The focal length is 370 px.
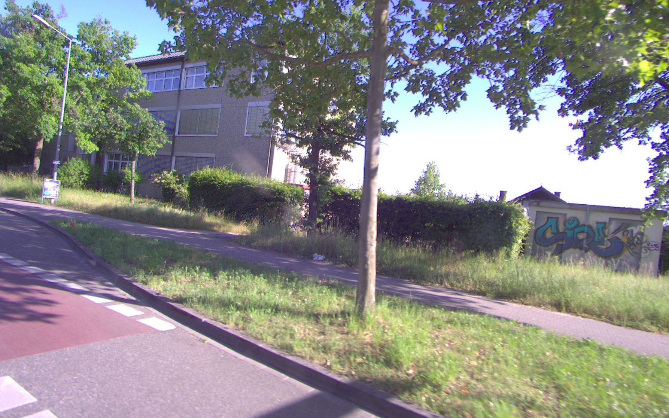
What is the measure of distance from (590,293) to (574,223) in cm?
1002

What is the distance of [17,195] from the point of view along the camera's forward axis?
21315 millimetres

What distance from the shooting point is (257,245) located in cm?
1159

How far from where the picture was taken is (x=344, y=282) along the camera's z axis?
7.81m

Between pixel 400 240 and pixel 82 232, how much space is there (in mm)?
10947

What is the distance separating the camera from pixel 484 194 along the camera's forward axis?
46.2ft

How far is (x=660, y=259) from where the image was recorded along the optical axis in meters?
16.6

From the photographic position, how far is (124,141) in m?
18.9

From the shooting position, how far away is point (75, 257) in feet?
26.1

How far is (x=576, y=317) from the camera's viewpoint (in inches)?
276

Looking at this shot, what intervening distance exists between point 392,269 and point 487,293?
91.9 inches

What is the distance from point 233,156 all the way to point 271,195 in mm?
11529

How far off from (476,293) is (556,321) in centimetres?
186

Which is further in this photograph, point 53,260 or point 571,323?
point 53,260

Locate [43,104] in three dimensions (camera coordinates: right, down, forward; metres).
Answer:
(-18.19, -6.31, 23.34)

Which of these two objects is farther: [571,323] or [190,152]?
[190,152]

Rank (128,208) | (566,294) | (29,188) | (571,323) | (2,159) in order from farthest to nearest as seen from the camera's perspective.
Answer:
(2,159)
(29,188)
(128,208)
(566,294)
(571,323)

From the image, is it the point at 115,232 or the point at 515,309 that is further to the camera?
the point at 115,232

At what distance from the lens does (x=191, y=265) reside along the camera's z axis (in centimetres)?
757

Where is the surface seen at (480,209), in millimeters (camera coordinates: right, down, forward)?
(5261, 29, 13330)

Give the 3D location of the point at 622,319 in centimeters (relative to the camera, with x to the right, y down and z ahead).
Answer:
(550, 203, 698)

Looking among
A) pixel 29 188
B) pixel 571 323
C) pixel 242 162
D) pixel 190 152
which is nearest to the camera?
pixel 571 323

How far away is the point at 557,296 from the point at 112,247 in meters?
10.0
